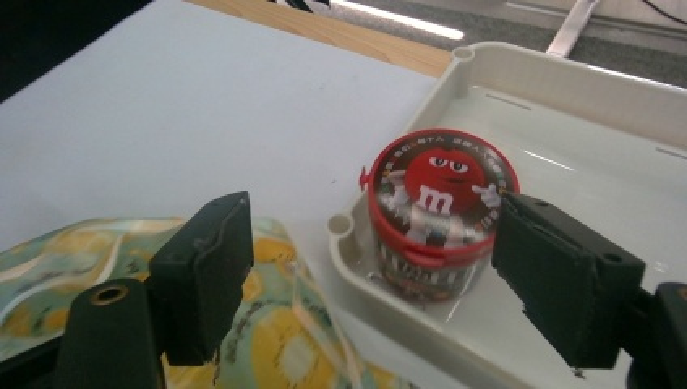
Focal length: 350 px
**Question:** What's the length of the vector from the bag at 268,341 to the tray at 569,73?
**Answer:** 9.9 inches

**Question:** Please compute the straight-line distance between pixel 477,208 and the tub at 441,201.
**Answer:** 0.6 inches

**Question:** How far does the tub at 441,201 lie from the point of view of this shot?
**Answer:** 6.2 inches

